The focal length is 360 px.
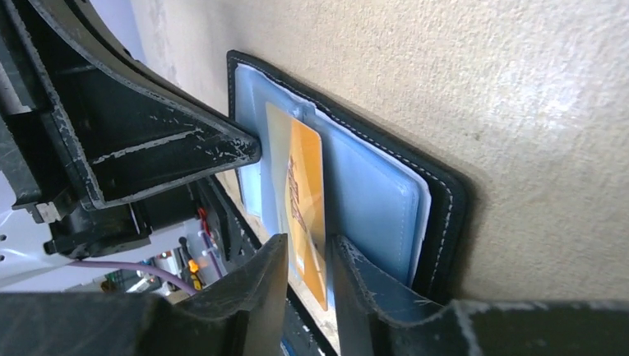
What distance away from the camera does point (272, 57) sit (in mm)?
165

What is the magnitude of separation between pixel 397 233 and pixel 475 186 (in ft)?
0.092

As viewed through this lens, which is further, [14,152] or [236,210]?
[236,210]

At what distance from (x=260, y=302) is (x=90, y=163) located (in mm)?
130

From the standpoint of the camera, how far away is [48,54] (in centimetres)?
14.4

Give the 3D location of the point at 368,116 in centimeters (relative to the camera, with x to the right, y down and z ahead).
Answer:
(1.8, -2.0, 11.7)

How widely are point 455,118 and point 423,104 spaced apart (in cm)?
1.1

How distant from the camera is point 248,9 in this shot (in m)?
0.173

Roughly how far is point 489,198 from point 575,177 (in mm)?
20

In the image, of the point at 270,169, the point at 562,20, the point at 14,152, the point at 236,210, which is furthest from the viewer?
the point at 236,210

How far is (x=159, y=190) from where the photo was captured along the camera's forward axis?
179 millimetres

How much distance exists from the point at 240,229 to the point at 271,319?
0.778ft

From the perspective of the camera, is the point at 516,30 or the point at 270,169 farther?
the point at 270,169

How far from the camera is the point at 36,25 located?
139 mm

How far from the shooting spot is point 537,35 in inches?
2.60

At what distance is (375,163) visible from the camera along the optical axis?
0.351 feet

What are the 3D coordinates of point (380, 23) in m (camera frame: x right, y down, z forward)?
(0.018, -0.043, 0.100)

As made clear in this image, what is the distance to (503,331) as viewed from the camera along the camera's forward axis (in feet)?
0.101

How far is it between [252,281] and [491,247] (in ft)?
0.199

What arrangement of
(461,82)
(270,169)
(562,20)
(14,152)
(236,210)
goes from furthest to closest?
(236,210) → (270,169) → (14,152) → (461,82) → (562,20)

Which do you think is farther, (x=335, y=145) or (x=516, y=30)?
(x=335, y=145)

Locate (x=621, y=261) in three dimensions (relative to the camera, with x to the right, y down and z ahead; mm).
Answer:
(56, 15, 65)

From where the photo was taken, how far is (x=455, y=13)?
0.260 ft
